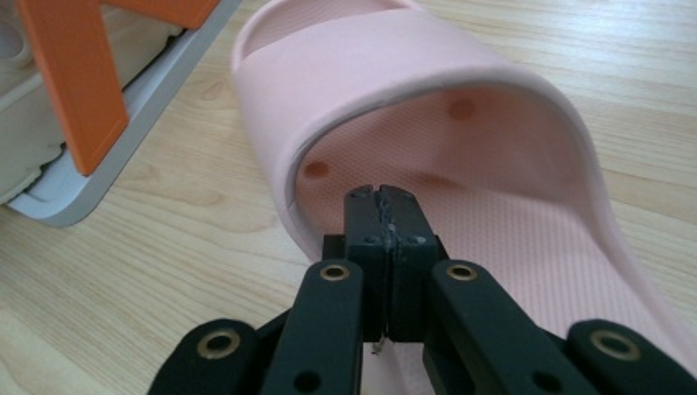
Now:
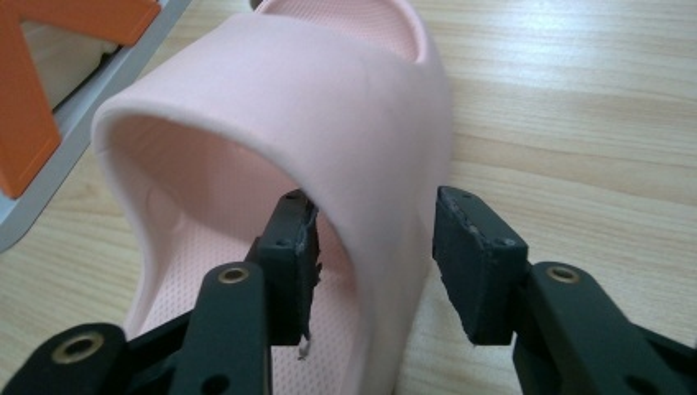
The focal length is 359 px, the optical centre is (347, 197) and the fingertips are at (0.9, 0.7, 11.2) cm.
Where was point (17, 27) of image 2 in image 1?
[97, 7]
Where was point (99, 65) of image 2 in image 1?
[165, 47]
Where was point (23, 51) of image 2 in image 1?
[101, 32]
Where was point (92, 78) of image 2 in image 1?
[158, 60]
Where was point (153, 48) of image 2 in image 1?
[216, 32]
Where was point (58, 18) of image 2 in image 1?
[132, 2]
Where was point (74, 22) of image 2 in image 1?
[146, 6]
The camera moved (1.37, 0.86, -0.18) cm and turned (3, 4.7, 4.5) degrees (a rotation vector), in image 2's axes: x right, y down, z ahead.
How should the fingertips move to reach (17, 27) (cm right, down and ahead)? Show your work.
In image 1: (97, 7)
Lens distortion: small
Without the rotation = (97, 7) rotated by (-3, -4.7, -4.5) degrees = (43, 41)
Disparity in x = 43 - 17 = 26 px
Pixels from centre = 43 - 347 = -304 px
Depth = (focal length · move right - pixels from centre · move ahead) / disparity = (359 · 1.37 - (-304) · (-0.18)) / 26 = (491.83 - 54.72) / 26 = 437.11 / 26 = 16.8 cm
Right of the camera ≈ -15.6 cm
Down from the camera ≈ -8.0 cm
Offset = (right, down, depth) - fingertips = (-15.6, -8.0, 16.8) - (0.9, 0.7, 11.2) = (-16.5, -8.7, 5.6) cm
Between the fingers? no
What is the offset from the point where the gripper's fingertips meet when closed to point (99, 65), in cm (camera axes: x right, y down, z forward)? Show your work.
In image 1: (165, 47)
Lens distortion: small, but the point shifts too little to triangulate reliably
Depth by eye ≈ 21.8 cm
Right of the camera ≈ -15.3 cm
Down from the camera ≈ -8.1 cm
Offset = (right, down, depth) - fingertips = (-15.3, -8.1, 21.8) - (0.9, 0.7, 11.2) = (-16.2, -8.8, 10.6) cm
Between the fingers? no
